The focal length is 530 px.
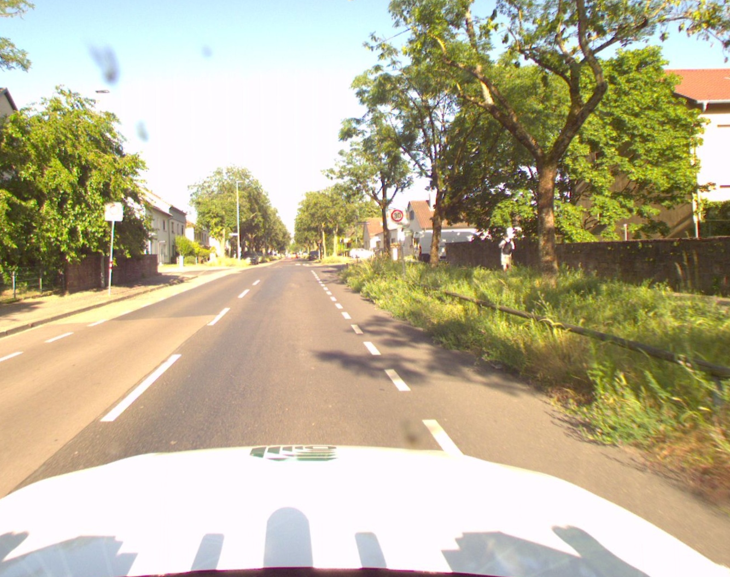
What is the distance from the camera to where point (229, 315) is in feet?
39.4

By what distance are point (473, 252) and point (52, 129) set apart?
70.1 ft

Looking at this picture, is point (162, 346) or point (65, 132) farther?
point (65, 132)

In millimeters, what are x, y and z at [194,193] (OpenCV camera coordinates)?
(-20502, -11123, 60401)

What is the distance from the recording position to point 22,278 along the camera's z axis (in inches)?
679

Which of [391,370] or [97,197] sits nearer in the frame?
[391,370]

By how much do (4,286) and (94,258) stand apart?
4.47 metres

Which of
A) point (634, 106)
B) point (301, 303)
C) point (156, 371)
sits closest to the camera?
point (156, 371)

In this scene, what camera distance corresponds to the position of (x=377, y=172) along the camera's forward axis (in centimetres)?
2788

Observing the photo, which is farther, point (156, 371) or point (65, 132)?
point (65, 132)

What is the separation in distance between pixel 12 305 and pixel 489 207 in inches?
778

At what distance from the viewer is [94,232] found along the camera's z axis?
17676 millimetres

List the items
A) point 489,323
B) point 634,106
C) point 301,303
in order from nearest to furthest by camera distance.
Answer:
point 489,323 → point 301,303 → point 634,106

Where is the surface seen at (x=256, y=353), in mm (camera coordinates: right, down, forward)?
(-1636, 943, 7747)

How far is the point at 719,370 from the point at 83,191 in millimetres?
19657

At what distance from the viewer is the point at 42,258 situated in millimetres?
17257

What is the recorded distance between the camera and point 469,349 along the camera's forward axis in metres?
8.50

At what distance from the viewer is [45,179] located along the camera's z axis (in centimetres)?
1626

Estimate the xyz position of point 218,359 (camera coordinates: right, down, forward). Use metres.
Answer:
(-2.09, 0.99, 7.32)

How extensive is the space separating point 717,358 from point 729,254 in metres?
9.31

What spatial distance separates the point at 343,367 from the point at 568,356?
2.61 metres

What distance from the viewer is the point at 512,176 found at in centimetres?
2468

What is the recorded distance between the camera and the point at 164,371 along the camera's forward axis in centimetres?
658
